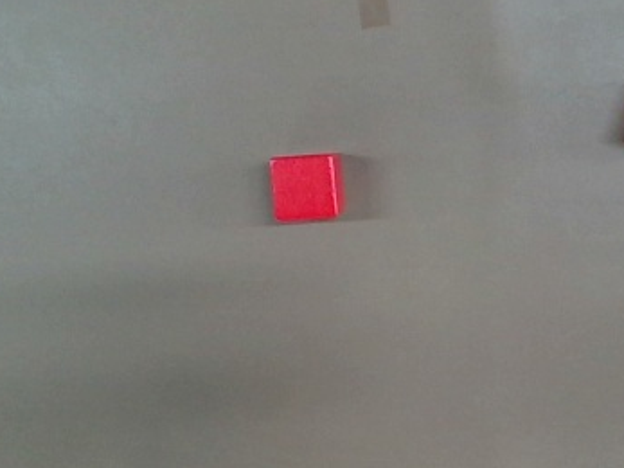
The distance between the lens and the spot at pixel 331,287 is 603 millimeters.
The distance between the lens and the spot at pixel 401,445 is 613 millimeters.
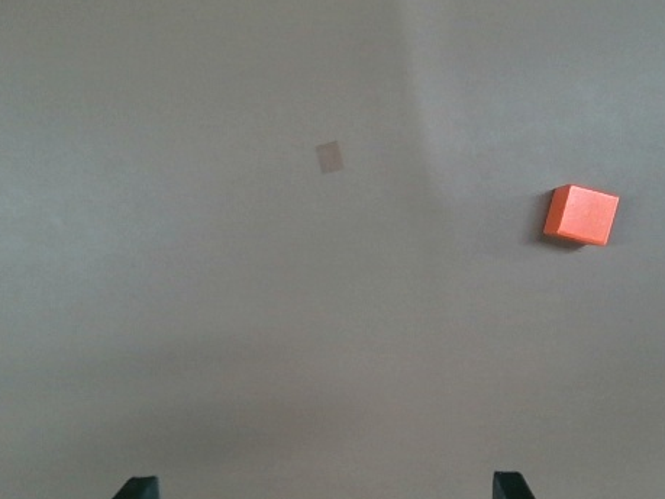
The distance between the lens and the spot at pixel 607,264 is 570 millimeters.
The distance between the lens and the spot at pixel 0,332 is 620 millimeters.
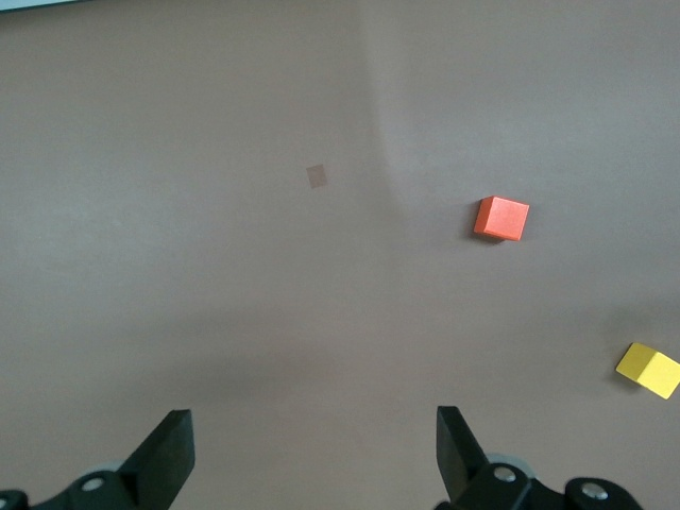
The distance between the lens and the spot at pixel 475,233 is 585 millimeters.
The distance between the lens and the spot at pixel 443,160 is 578 millimeters.
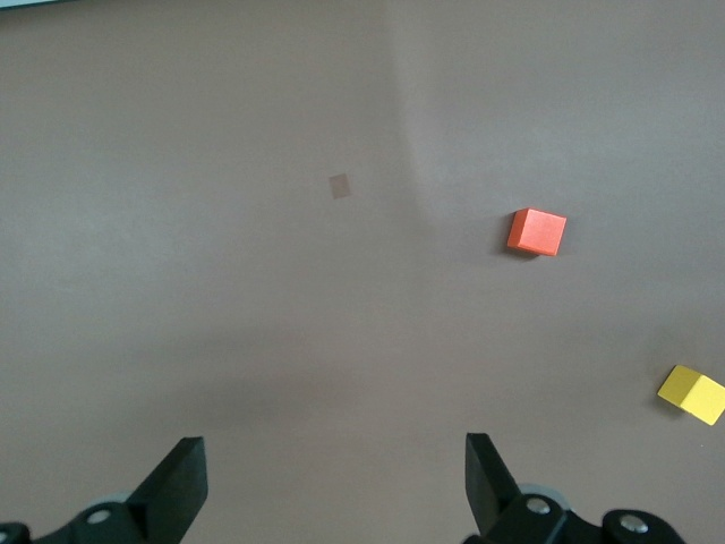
The distance between the lens and the spot at pixel 171,345 is 601 millimeters.
The distance between the lens and the spot at pixel 619,525 is 95 millimeters.
